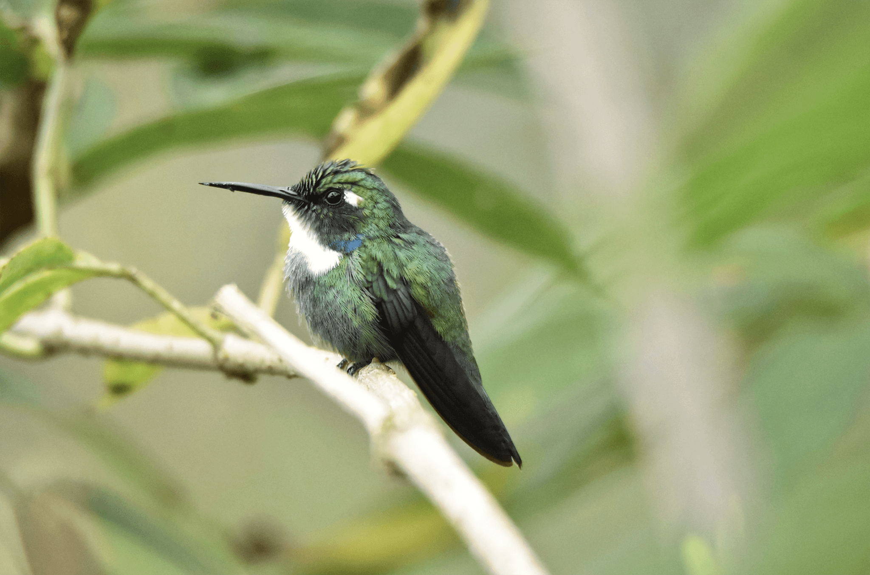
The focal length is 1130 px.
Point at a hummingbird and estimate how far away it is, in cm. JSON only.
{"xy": [384, 292], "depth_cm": 22.7}
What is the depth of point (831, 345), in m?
0.31
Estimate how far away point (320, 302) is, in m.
0.24
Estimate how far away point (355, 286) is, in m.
0.23
